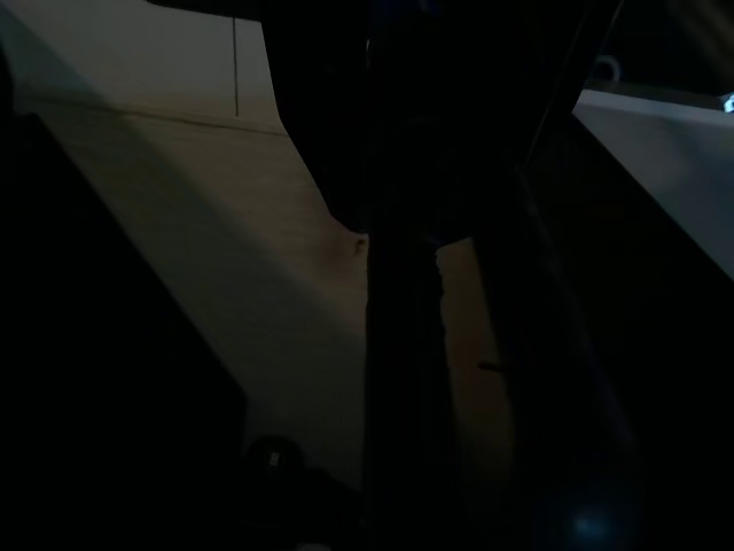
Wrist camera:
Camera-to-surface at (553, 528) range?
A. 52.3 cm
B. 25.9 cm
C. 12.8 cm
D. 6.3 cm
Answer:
D. 6.3 cm
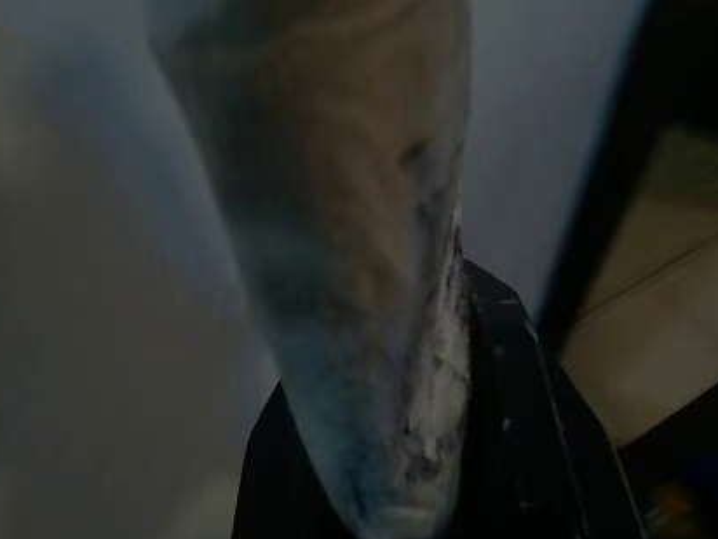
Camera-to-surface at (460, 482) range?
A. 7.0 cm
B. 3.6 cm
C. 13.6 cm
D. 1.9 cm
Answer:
A. 7.0 cm
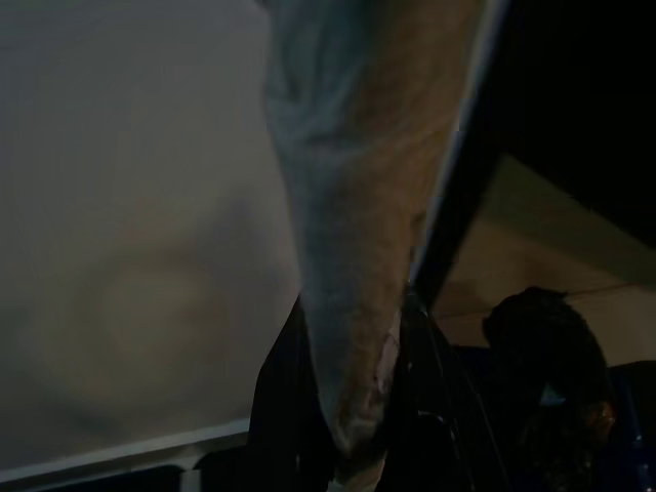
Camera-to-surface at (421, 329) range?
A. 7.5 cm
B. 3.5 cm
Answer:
A. 7.5 cm
